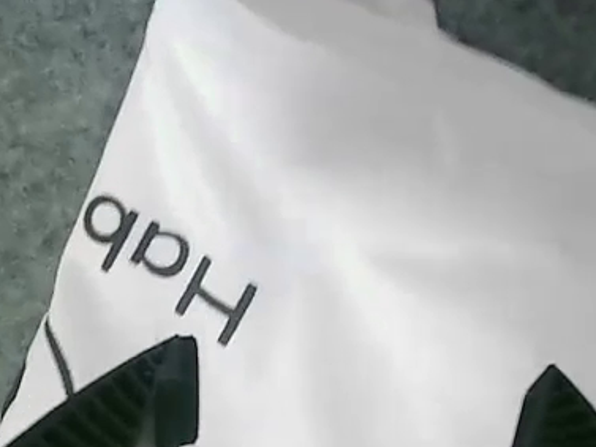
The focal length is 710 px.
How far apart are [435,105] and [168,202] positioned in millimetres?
75

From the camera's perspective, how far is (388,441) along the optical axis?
0.19m

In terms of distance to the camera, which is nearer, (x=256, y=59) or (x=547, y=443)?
(x=547, y=443)

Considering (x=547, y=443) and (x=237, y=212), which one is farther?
(x=237, y=212)

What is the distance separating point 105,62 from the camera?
0.635 ft

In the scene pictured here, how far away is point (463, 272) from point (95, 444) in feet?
0.36

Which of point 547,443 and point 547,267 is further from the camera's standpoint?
point 547,267

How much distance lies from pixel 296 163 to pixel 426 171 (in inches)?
1.30

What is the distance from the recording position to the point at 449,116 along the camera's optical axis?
18.0 cm

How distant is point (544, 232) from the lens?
0.18 metres

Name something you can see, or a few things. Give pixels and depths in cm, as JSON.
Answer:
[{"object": "white shirt", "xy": [389, 180], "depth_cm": 18.4}]

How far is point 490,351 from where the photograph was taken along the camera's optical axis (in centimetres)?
18.3

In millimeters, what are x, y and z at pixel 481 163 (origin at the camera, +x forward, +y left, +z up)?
(180, -45, 15)

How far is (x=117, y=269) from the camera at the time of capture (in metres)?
0.20

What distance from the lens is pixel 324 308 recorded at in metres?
0.19

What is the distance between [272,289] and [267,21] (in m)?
0.07

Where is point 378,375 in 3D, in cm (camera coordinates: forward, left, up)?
(18.8, -2.1, -4.0)

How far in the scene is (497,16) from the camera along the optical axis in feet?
0.58
